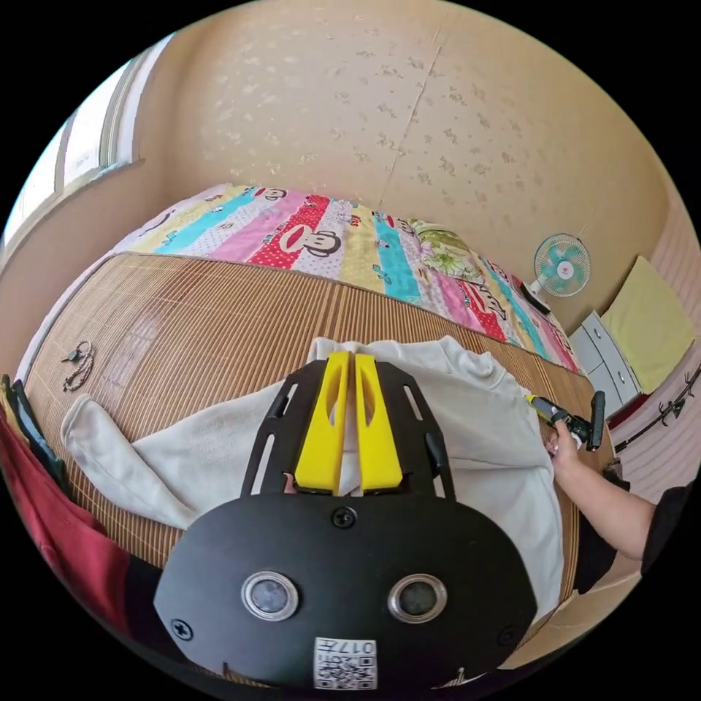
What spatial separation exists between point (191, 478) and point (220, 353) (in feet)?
0.651

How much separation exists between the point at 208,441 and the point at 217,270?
1.325 ft

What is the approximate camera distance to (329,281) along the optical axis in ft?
1.563

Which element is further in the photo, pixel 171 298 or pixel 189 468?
pixel 171 298

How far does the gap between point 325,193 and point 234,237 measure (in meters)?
0.692

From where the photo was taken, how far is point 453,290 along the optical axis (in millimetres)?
684

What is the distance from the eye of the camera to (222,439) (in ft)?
0.702

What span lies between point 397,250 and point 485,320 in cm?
42.1

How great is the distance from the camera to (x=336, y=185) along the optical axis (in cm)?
87.8

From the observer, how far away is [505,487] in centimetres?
27.5

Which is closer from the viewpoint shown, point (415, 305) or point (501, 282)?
point (415, 305)

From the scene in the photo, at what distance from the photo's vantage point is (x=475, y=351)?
493 mm

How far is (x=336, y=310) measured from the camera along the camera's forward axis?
427 mm

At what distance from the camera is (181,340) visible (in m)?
0.289

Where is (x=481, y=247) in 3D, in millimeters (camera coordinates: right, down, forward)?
(791, -688, 1026)

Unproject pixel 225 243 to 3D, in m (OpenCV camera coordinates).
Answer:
(-0.382, -0.343, 0.491)

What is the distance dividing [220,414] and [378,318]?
35.3 cm

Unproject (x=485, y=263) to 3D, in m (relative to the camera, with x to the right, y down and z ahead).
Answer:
(0.793, -0.571, 1.015)

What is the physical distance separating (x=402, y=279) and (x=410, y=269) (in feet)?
0.326

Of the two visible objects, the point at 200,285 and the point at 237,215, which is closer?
the point at 200,285

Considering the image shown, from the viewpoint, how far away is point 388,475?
0.064 metres

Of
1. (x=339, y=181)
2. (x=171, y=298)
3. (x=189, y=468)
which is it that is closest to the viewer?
(x=189, y=468)

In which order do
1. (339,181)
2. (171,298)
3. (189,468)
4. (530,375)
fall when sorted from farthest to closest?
1. (339,181)
2. (530,375)
3. (171,298)
4. (189,468)
